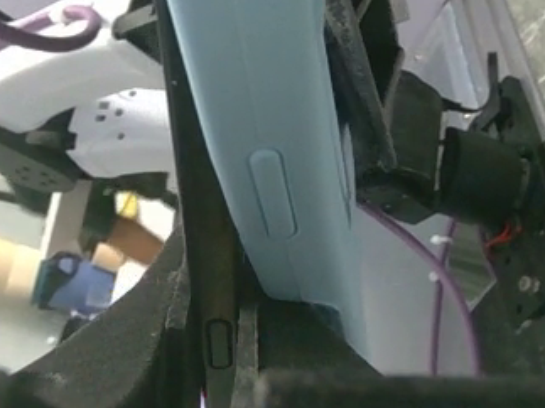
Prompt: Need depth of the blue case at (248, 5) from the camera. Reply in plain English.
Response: In this image, the depth of the blue case at (248, 5) is roughly 7.0cm.

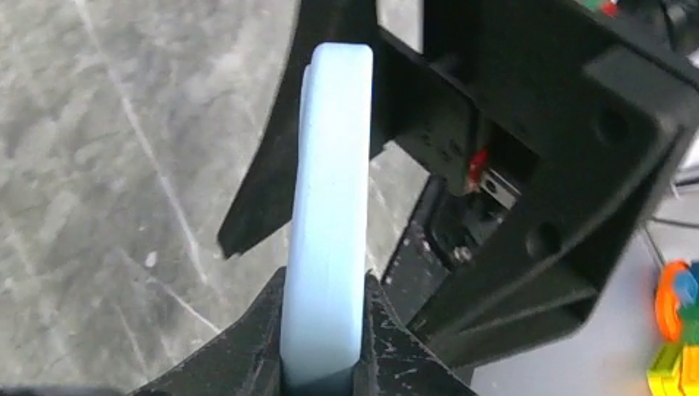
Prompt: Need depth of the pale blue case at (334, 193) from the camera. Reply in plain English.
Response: In this image, the depth of the pale blue case at (334, 193) is roughly 10.6cm.

